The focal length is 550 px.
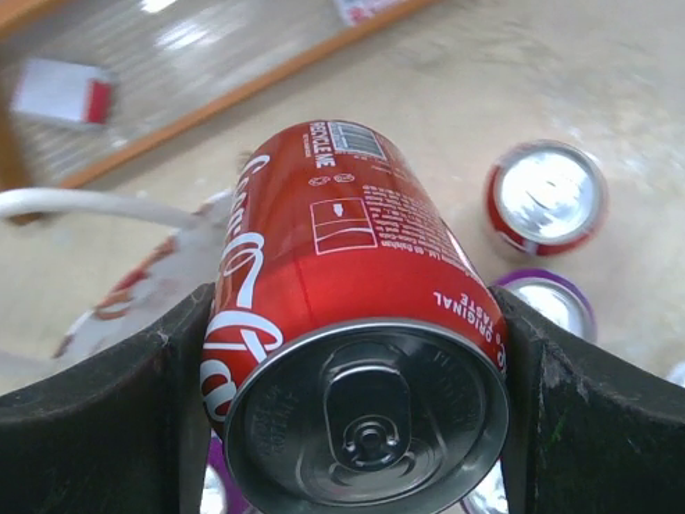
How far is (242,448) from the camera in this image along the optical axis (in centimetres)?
9.9

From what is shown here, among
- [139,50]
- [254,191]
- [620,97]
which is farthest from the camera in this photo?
[139,50]

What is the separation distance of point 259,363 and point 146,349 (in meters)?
0.02

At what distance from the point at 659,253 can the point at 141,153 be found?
406mm

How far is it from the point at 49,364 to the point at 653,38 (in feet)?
1.49

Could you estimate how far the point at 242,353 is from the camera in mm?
96

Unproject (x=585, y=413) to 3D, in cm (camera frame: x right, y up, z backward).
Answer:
(3.8, -2.4, -8.3)

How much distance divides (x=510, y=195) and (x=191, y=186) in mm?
275

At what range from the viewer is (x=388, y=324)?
0.293ft

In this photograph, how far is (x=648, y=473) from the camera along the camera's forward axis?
0.214ft

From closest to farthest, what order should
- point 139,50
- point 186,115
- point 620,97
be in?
point 620,97 → point 186,115 → point 139,50

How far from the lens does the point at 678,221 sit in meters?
0.37

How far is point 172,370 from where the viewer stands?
106 mm

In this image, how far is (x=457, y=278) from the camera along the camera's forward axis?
0.10 m

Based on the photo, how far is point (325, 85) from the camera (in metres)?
0.44

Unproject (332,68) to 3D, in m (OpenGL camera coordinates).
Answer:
(-0.008, 0.152, -0.437)

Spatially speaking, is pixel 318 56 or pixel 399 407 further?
pixel 318 56

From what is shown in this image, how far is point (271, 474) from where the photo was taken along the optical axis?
104 millimetres

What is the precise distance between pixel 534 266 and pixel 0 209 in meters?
0.32

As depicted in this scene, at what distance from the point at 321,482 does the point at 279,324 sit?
0.114 ft

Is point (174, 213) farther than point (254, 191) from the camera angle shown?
Yes

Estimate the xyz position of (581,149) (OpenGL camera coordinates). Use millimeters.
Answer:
(175, 79, -390)

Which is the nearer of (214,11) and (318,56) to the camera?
(318,56)
